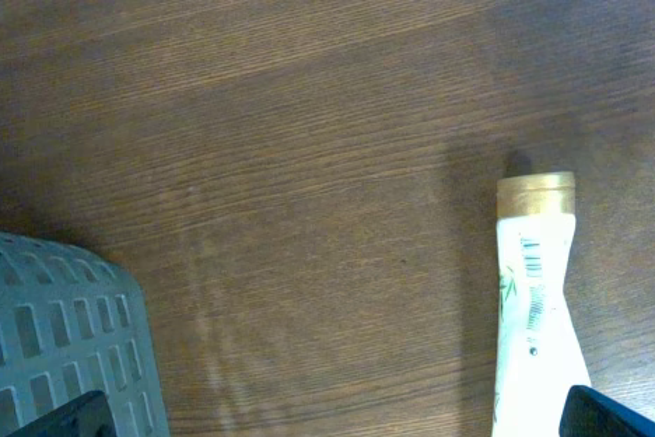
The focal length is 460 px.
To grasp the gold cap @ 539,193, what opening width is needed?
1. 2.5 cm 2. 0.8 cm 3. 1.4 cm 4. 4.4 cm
1
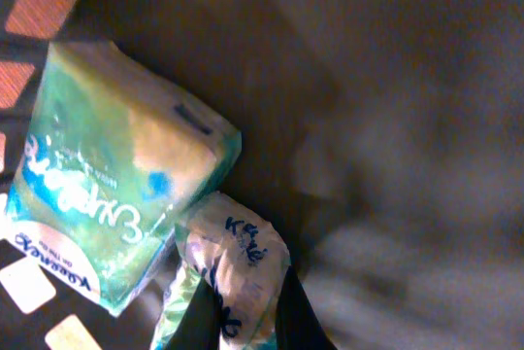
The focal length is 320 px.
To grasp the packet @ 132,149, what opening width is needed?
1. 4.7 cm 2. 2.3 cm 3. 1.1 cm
1
